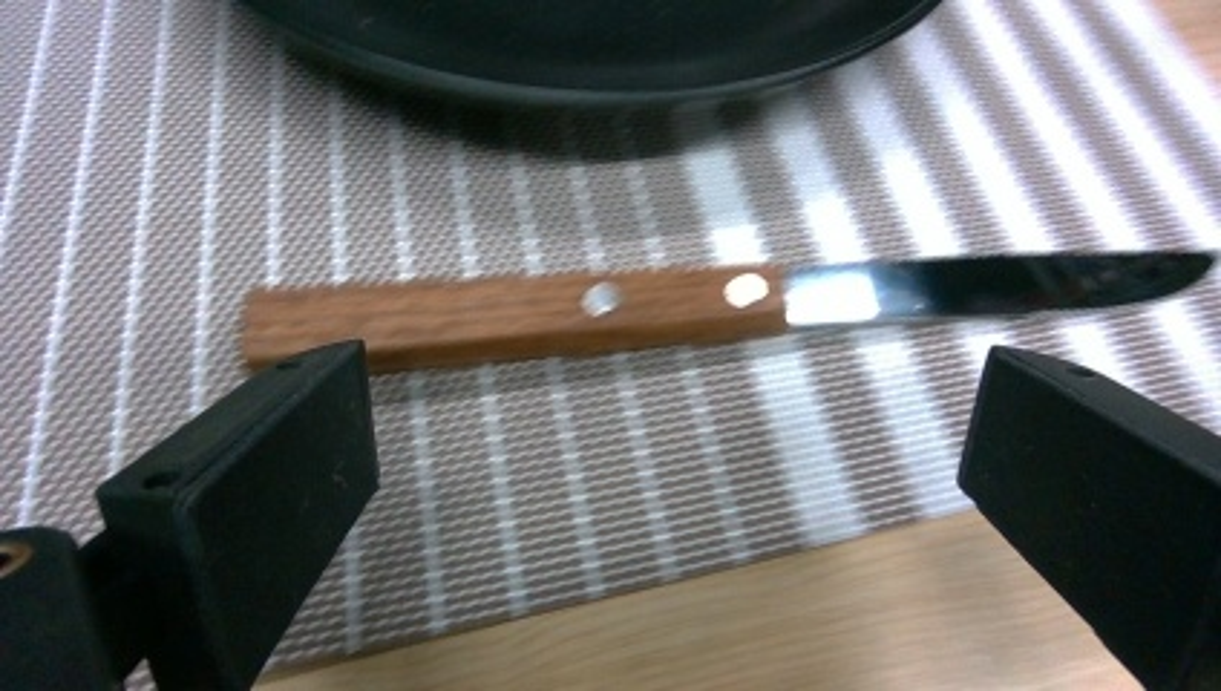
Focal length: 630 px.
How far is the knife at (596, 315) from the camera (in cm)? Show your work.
True size ≈ 19.1 cm
Opposite edges: (242, 333), (1188, 287)
Size in pixels = sqrt((1188 - 242)^2 + (333 - 287)^2) = 947 px
Depth = focal length * true size / size in pixels = 630 * 19.1 / 947 = 12.7 cm
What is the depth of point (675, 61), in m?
0.14
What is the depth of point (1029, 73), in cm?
16.3
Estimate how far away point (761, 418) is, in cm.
11.8
